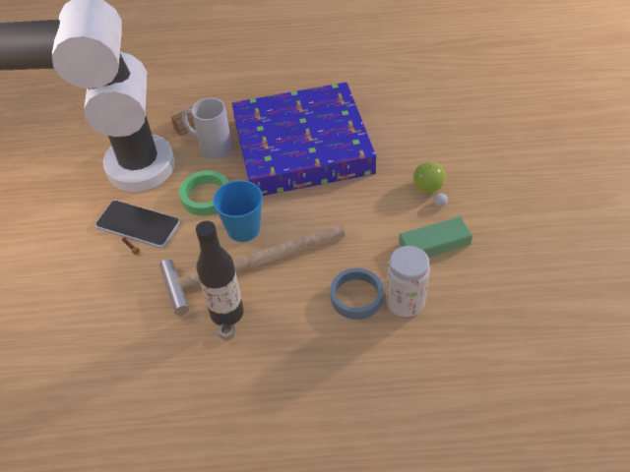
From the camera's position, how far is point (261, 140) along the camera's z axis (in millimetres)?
1447

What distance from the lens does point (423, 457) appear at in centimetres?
107.5

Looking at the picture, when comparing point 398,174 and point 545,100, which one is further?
point 545,100

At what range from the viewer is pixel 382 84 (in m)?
1.62

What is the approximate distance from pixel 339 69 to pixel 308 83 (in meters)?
0.08

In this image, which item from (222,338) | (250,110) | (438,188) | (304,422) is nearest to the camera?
(304,422)

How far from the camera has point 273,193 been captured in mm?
1422

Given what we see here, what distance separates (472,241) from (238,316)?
45.4 cm

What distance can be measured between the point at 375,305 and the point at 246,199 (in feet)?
1.08

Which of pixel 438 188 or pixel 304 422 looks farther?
pixel 438 188

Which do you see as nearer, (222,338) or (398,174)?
(222,338)

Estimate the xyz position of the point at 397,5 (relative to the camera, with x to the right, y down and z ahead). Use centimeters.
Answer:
(20.8, -58.5, 181.2)

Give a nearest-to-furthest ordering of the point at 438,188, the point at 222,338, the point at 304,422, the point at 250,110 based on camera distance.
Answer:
the point at 304,422, the point at 222,338, the point at 438,188, the point at 250,110

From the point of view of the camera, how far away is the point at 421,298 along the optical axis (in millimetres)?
1197

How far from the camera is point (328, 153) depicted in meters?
1.41

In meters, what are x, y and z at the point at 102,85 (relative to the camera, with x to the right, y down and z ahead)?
(-0.369, -0.263, 1.243)

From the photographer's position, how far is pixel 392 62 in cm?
166.9

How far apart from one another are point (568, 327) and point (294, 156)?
1.964 feet

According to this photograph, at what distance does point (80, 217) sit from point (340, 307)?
0.56m

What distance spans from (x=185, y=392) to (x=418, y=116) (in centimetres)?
77.8

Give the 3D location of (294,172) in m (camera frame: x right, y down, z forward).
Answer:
(-0.039, -0.124, 1.391)

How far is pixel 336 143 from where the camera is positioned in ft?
4.70

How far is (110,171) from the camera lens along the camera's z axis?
1.43 meters
